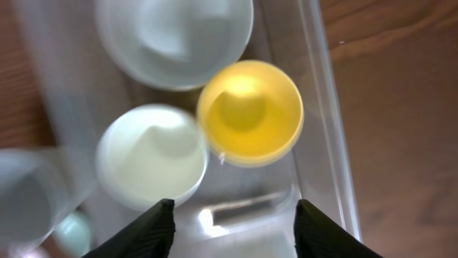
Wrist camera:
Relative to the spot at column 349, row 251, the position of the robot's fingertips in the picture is higher.
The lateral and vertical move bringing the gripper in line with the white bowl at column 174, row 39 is 5.7 centimetres to the left and 5.0 centimetres up.
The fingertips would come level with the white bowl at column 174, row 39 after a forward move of 18.0 centimetres.
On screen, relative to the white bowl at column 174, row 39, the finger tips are lower.
